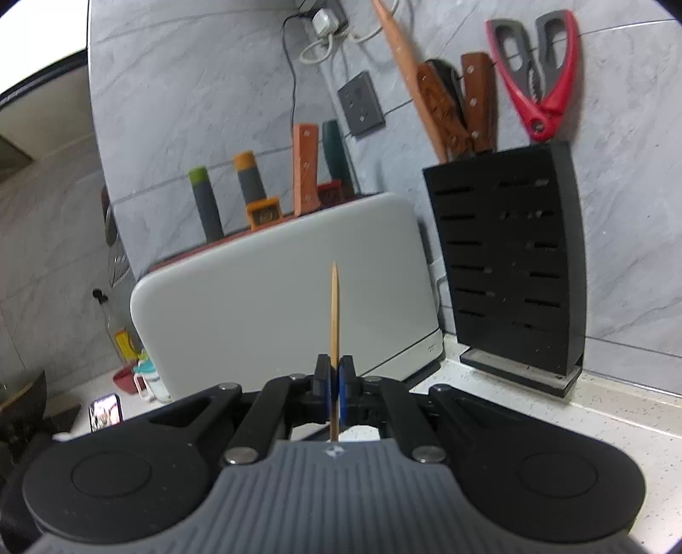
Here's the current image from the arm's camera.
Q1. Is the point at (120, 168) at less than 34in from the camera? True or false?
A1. True

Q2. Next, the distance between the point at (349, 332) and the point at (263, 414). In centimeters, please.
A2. Approx. 31.2cm

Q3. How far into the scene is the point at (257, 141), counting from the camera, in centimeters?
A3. Approx. 44.6cm

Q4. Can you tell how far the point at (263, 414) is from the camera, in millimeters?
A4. Approx. 76mm

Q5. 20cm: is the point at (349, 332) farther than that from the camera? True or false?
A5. True

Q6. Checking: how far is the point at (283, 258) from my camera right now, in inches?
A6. Approx. 13.1in

